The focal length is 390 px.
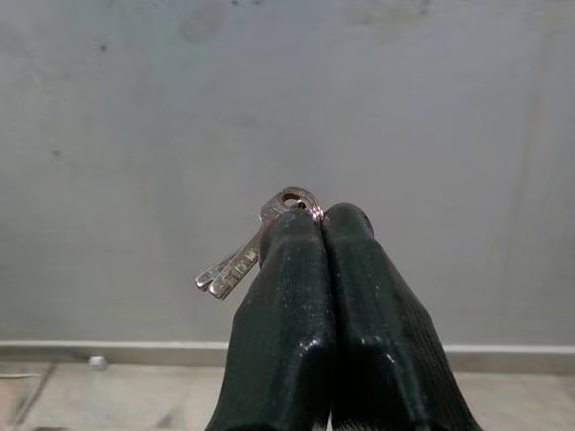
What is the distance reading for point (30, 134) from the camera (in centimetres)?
76.8

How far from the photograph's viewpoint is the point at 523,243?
0.746 meters

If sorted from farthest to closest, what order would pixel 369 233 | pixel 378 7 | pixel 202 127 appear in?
pixel 202 127 > pixel 378 7 > pixel 369 233

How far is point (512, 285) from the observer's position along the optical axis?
30.72 inches

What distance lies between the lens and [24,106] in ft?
2.466

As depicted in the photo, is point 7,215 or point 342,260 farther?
point 7,215

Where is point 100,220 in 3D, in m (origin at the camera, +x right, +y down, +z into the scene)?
(-0.403, 0.009, 0.825)

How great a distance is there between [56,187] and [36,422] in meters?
0.648

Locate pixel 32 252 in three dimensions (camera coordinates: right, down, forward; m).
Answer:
(-0.602, 0.087, 0.907)

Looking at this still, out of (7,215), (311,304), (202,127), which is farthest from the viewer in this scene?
(7,215)

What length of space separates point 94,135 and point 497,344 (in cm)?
96.8

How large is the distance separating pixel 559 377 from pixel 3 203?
130.1 cm

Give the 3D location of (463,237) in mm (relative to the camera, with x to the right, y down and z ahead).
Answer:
(345, 42, 748)

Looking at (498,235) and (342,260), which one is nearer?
(342,260)

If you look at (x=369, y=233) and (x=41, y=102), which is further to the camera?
(x=41, y=102)

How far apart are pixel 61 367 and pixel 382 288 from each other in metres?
1.348

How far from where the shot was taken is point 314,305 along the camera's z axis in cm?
6.1

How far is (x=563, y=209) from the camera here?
72.2 centimetres

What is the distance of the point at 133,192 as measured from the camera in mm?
786

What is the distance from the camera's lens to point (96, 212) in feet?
2.682

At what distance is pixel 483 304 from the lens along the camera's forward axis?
807 millimetres

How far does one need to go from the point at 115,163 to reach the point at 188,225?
191 mm

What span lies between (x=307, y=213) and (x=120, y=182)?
770 millimetres
